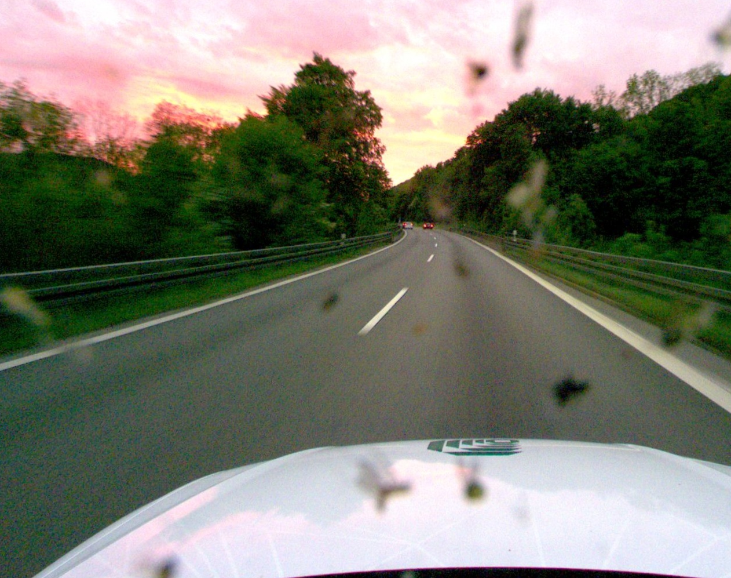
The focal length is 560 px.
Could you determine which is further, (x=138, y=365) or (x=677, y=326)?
(x=677, y=326)

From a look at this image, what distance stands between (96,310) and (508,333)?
709cm

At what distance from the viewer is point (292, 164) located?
26579 mm

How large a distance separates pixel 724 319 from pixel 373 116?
170 feet

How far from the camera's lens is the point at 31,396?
20.2 feet

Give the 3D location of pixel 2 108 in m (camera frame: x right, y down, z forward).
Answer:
(-36.85, -18.78, 64.25)

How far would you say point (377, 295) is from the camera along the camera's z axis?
13518 mm

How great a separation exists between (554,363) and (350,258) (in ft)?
80.1

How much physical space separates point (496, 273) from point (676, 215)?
219ft

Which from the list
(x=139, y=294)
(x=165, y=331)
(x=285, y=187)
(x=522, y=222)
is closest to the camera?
(x=165, y=331)

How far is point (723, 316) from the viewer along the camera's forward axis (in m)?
7.01

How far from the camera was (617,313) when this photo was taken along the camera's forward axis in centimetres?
962

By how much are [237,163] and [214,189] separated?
164 centimetres

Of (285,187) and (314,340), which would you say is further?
(285,187)

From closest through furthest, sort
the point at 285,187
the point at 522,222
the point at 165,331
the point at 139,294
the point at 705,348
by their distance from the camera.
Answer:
the point at 705,348 < the point at 165,331 < the point at 139,294 < the point at 285,187 < the point at 522,222

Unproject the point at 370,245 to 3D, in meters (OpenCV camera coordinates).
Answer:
(0.57, -3.18, 41.67)

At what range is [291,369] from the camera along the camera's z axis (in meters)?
6.65

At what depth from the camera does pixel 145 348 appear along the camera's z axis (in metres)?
8.23

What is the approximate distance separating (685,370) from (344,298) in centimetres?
852

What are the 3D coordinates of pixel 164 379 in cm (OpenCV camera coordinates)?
(-203, 90, 652)

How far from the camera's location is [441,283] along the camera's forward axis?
15913 mm

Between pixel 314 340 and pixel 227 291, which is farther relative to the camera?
pixel 227 291

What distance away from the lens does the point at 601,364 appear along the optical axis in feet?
19.8
